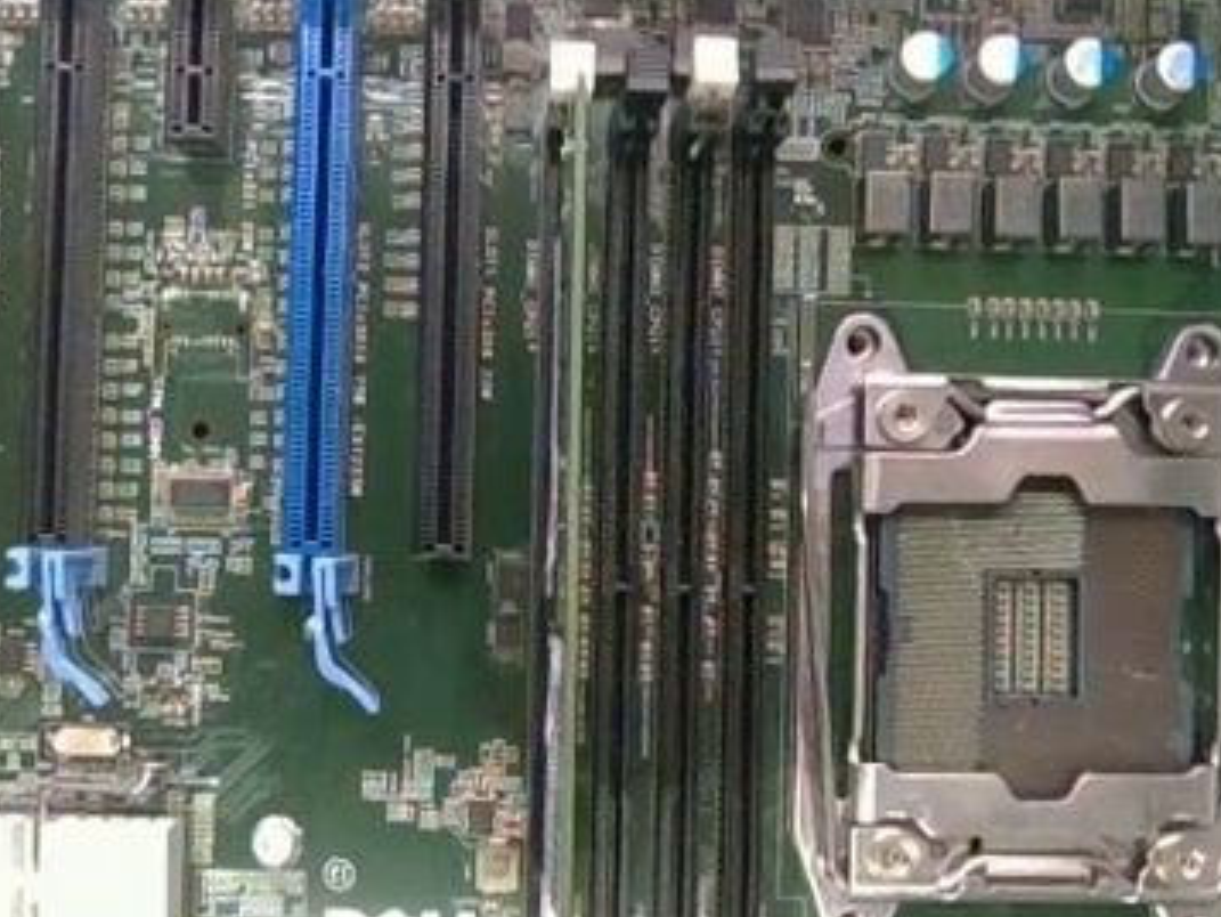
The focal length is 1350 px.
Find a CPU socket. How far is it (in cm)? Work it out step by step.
Pixel: (1038, 696)
Edge pixels: (1042, 900), (1048, 380)
Span in pixels = √((1048 − 1042)² + (900 − 380)²) = 520 px
Real span ≈ 8.3 cm
Distance = focal length × real span / span in pixels = 1350 × 8.3 / 520 = 21.5 cm
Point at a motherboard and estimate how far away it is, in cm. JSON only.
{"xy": [689, 343], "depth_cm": 21.8}
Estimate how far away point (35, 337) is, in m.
0.215
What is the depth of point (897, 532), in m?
0.215
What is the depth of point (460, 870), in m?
0.216
